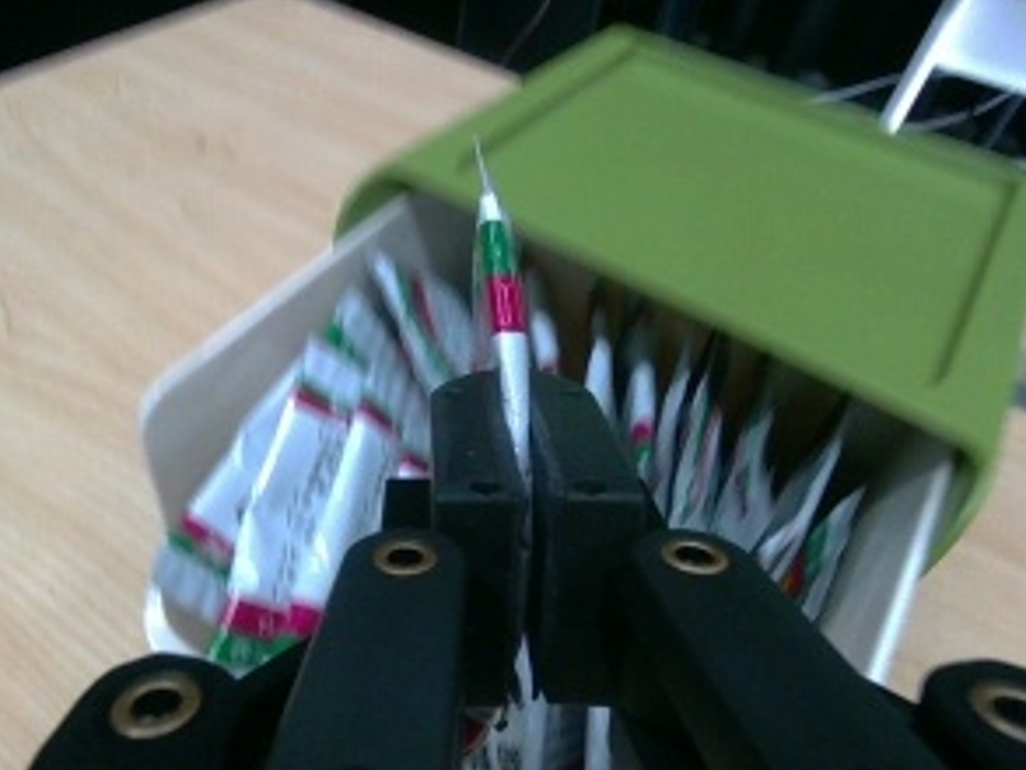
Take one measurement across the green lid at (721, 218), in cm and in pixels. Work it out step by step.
Real size ≈ 13.9 cm
Opposite edges: (503, 100), (1013, 377)
Apparent size = √((1013 − 503)² + (377 − 100)²) = 580 px
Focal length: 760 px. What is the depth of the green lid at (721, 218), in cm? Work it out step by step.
Depth = focal length × real size / apparent size = 760 × 13.9 / 580 = 18.2 cm
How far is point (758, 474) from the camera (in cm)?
17.2
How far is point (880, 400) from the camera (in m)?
0.144
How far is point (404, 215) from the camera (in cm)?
19.3
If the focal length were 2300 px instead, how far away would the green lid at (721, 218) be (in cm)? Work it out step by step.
Depth = focal length × real size / apparent size = 2300 × 13.9 / 580 = 55.1 cm
